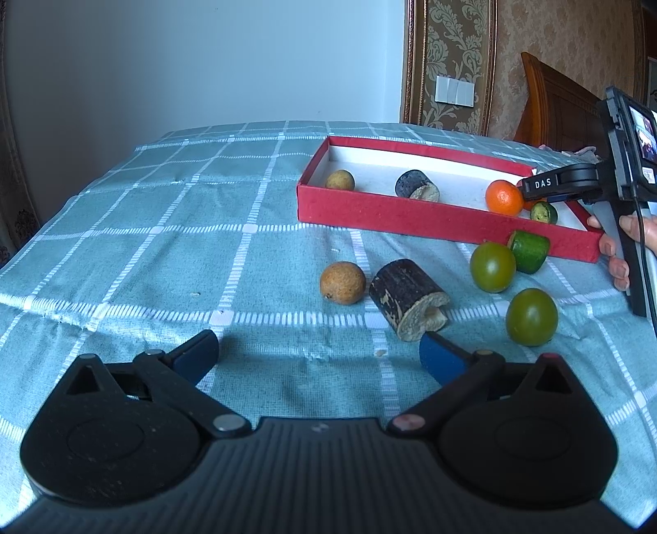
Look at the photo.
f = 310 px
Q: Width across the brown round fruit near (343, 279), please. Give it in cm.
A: about 2.7 cm
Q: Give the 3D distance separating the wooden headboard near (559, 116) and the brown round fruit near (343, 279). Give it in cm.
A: about 150.5 cm
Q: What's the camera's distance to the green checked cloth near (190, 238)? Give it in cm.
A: about 24.4 cm
